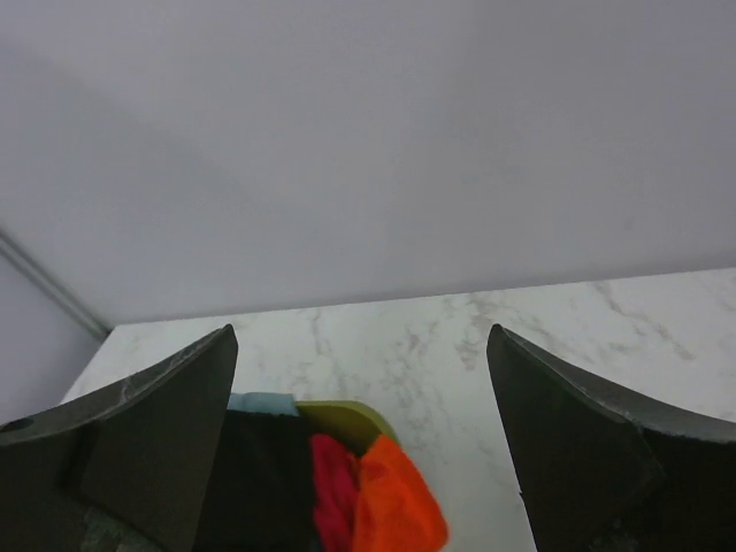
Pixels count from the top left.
The cloth near (399, 518) lies to the gripper's right.
The picture puts the cloth near (399, 518) at a depth of 30 centimeters.
